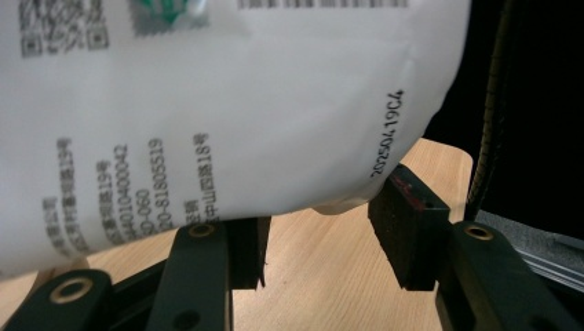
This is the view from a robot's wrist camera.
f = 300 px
Looking at this photo, what's the depth of the spot at pixel [124, 299]? Reply in plain English. -> That's 0.062m.
Could you estimate how far the spot at pixel [328, 144] is from the camera? Reply in plain English. -> Roughly 0.064m.
The spot at pixel [340, 316] vs the spot at pixel [367, 170]: is the first one nearer the camera? -> No.
camera to the spot at pixel [289, 287] distance pls
Reply in plain English. -> 0.193m or so.
Find the real distance, not the image one, between the spot at pixel [427, 37] and the spot at pixel [365, 185]. Reply in plain English. -> Looks like 0.036m.
what depth is the spot at pixel [427, 37] at
Reply in plain English. -> 0.062m or so.
Along the viewing direction, how far away is the spot at pixel [365, 185]? Reply in plain English. -> I'd say 0.076m.
how far is the spot at pixel [340, 316] from the spot at pixel [328, 144] in real life
Reply in plain English. -> It comes to 0.150m.
